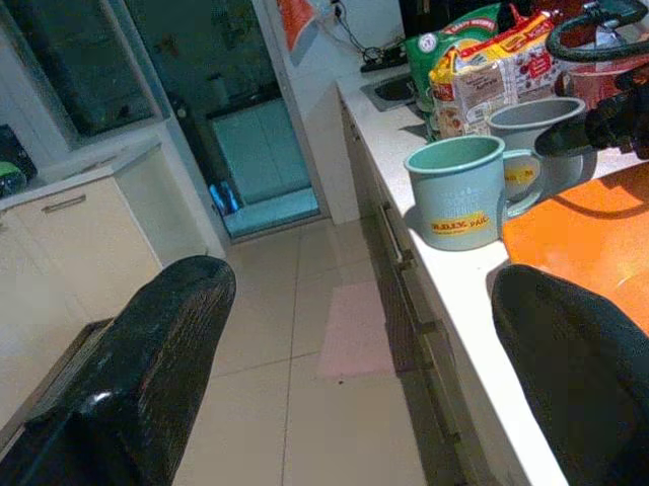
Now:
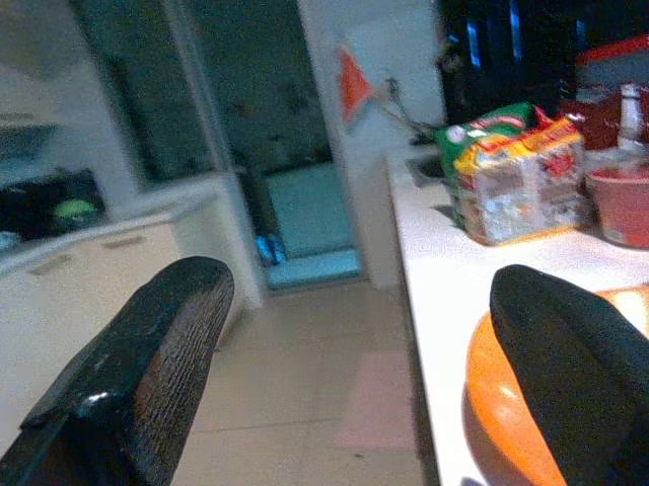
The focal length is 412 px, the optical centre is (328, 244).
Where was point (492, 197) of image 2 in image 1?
[472, 106]
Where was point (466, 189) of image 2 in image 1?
[445, 100]
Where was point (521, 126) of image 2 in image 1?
[493, 28]
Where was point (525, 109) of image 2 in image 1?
[497, 10]
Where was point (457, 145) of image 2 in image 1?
[430, 54]
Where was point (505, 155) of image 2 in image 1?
[483, 59]
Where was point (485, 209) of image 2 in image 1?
[465, 119]
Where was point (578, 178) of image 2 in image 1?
[555, 78]
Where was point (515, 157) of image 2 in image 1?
[494, 60]
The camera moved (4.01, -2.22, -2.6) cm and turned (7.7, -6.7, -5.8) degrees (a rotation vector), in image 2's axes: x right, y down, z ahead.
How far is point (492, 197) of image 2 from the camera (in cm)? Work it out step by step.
In image 1: (472, 106)
Lens distortion: small
With the camera's turn undone = (472, 106) rotated by (-7.7, 6.7, 5.8) degrees = (534, 178)
Shift in x = 534 - 492 = 42 px
Pixels from centre = 534 - 328 = 206 px
Depth = (focal length * move right - pixels from centre * move ahead) / shift = (412 * 4.01 - 206 * (-2.6)) / 42 = (1652.12 - (-535.6)) / 42 = 2187.72 / 42 = 52.1 cm
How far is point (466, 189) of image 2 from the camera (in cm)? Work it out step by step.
In image 1: (445, 100)
Lens distortion: small
With the camera's turn undone = (445, 100) rotated by (-7.7, 6.7, 5.8) degrees = (505, 170)
Shift in x = 505 - 466 = 39 px
Pixels from centre = 505 - 328 = 177 px
Depth = (focal length * move right - pixels from centre * move ahead) / shift = (412 * 4.01 - 177 * (-2.6)) / 39 = (1652.12 - (-460.2)) / 39 = 2112.32 / 39 = 54.2 cm
